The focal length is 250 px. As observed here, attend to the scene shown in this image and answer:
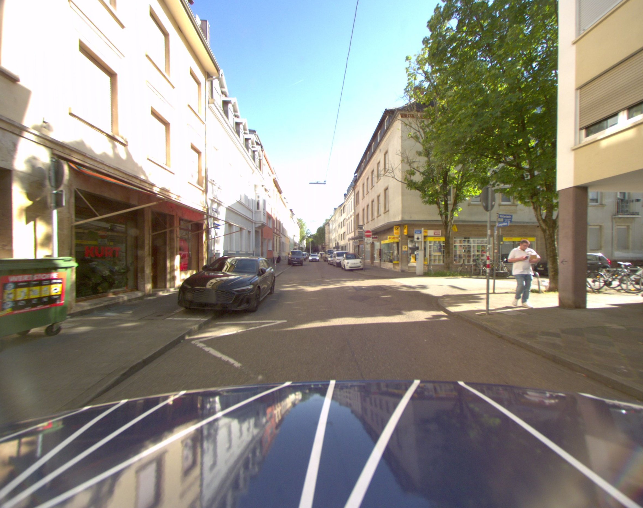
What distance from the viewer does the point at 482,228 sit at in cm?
1821

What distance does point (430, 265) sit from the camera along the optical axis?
1548 cm

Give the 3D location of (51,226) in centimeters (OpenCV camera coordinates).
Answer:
(-519, -53, 511)

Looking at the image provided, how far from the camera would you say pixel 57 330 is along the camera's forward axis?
453 cm

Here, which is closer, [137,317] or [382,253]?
[137,317]

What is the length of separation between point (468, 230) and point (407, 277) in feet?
22.9

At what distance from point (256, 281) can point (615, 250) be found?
91.0 feet

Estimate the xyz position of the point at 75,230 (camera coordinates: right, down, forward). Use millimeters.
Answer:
(-5184, -488, 5556)

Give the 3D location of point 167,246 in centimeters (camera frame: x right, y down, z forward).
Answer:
(-567, -27, 954)

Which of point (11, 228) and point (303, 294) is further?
point (303, 294)

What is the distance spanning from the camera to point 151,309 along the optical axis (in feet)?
23.4

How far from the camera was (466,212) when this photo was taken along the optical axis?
18212mm

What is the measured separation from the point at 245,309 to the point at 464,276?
47.0 feet

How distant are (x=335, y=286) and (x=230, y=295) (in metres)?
6.78

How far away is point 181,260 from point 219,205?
4.32 meters

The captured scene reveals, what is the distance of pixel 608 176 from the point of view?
511 centimetres

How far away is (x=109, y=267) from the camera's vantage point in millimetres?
7045

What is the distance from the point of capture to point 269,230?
97.6 ft

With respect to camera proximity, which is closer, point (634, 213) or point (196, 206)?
point (196, 206)

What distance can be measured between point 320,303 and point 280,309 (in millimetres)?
1394

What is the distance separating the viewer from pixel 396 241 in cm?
1831

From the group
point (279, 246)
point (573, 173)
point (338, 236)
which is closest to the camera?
point (573, 173)

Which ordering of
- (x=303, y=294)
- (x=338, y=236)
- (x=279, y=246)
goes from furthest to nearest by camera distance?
(x=338, y=236)
(x=279, y=246)
(x=303, y=294)
